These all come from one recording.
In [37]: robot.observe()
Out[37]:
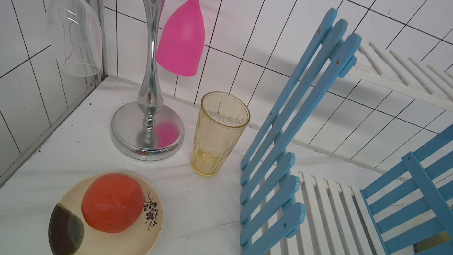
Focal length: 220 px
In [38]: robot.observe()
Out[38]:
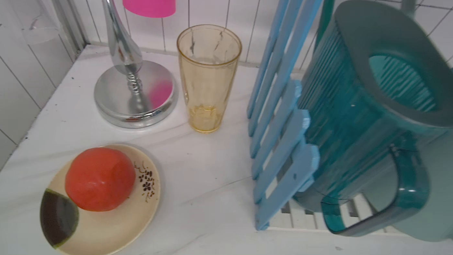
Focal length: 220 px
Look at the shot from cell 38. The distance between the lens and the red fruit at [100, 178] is 25.0 cm.
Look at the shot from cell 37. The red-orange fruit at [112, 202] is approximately 7.6 cm in width.
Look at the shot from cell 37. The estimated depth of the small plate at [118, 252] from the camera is 30.2 cm.
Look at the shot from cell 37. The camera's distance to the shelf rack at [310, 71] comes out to 27.5 cm.
